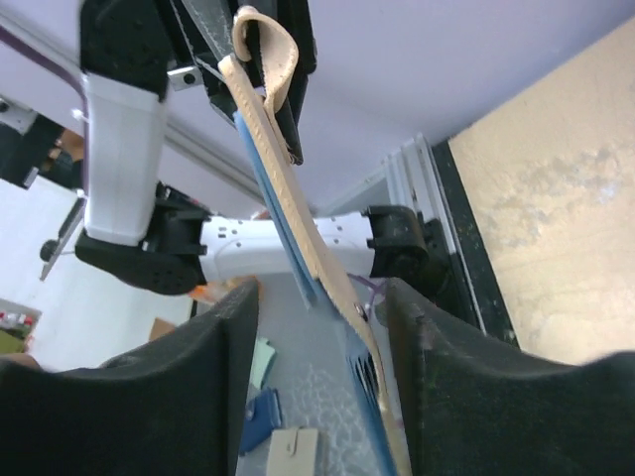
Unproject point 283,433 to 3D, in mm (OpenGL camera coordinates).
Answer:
(-64, -297, -603)

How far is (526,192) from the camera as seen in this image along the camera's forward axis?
51.2 centimetres

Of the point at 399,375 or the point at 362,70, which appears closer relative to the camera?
the point at 399,375

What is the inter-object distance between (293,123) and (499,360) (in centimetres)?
11.3

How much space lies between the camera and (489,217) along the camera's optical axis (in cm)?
53.6

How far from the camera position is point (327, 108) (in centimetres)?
65.2

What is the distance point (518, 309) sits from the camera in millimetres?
452

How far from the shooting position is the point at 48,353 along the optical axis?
2.18 metres

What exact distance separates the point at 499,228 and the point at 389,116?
0.908 ft

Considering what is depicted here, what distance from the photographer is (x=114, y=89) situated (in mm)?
275

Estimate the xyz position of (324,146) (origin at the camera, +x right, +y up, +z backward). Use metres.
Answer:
(0.002, 0.178, -0.716)

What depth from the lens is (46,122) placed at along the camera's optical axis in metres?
0.96

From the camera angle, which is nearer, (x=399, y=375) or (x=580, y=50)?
(x=399, y=375)

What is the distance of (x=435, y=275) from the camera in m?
0.51

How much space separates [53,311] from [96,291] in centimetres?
27.8

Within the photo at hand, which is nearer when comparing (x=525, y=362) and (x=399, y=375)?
(x=525, y=362)

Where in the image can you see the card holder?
(298, 223)

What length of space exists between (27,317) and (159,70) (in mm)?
2549
